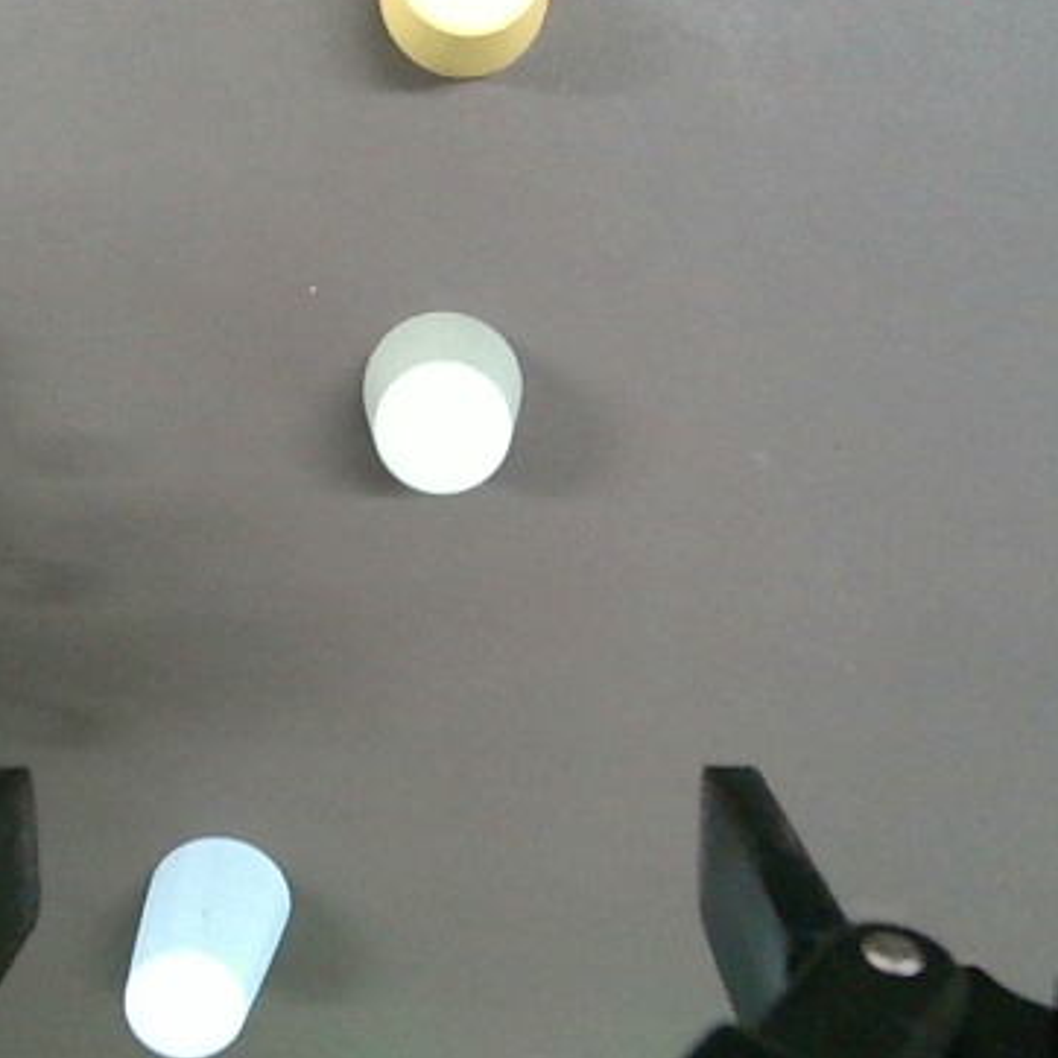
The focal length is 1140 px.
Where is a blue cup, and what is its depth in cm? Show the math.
Location: (208, 951)
Opposite edges: (139, 928), (267, 970)
Apparent size = sqrt((267 - 139)**2 + (970 - 928)**2) = 135 px
Actual size ~ 6.5 cm
Depth = focal length * actual size / apparent size = 1140 * 6.5 / 135 = 54.9 cm
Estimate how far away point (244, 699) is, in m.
0.580
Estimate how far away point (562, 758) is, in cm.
58.4
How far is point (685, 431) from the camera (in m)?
0.548
